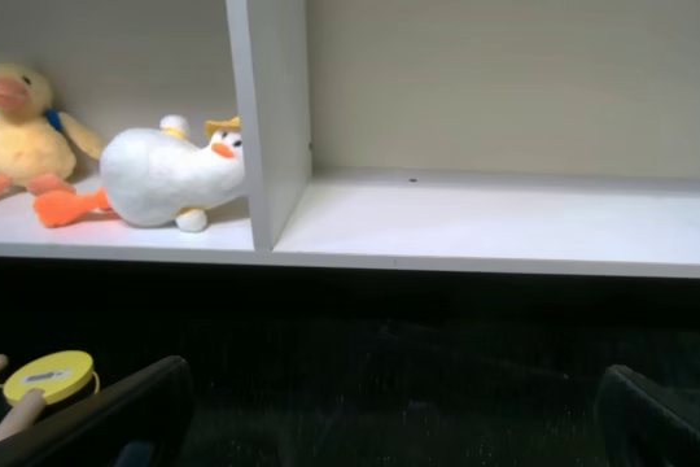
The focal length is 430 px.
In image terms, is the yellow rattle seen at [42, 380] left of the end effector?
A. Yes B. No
A

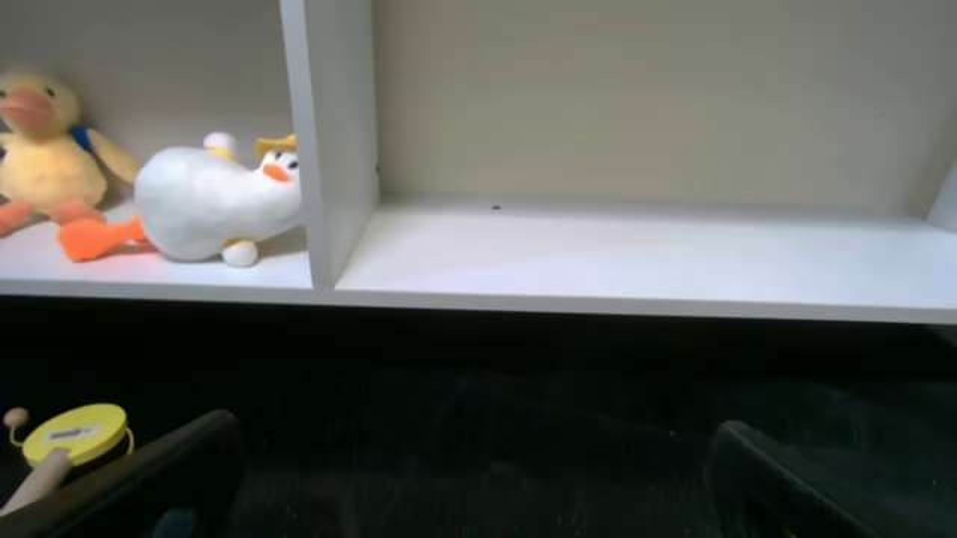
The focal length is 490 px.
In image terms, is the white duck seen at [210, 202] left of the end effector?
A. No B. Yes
B

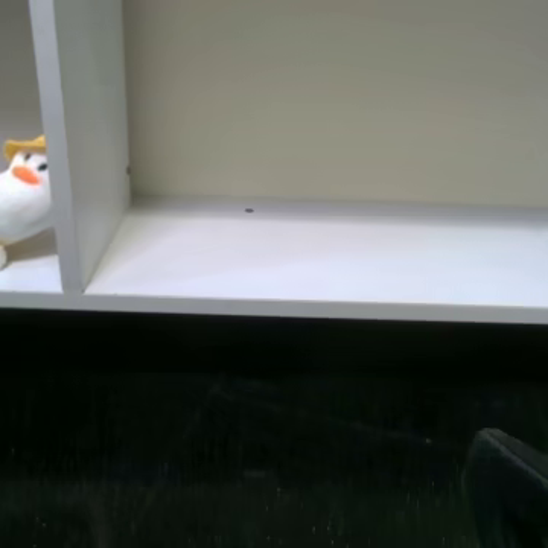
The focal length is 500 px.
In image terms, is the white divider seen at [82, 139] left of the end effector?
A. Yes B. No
A

